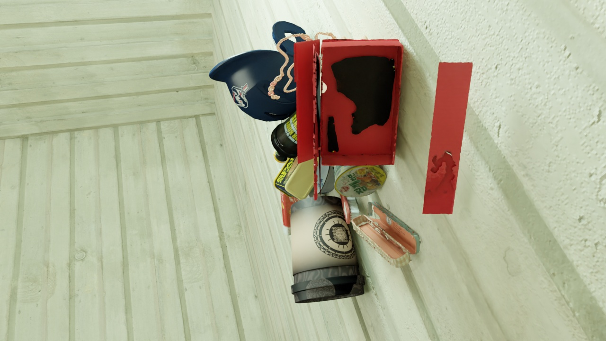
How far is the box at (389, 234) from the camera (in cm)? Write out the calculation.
Edges: (355, 217), (408, 263)
Actual span ≈ 13.3 cm
Span in pixels = √((408 − 355)² + (263 − 217)²) = 70 px
Focal length ≈ 430 px
Distance from the camera = focal length × actual span / span in pixels = 430 × 13.3 / 70 = 81.7 cm
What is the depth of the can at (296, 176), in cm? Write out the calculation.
Edges: (297, 157), (297, 198)
Actual span ≈ 11.0 cm
Span in pixels = 198 − 157 = 41 px
Distance from the camera = focal length × actual span / span in pixels = 430 × 11.0 / 41 = 115.4 cm
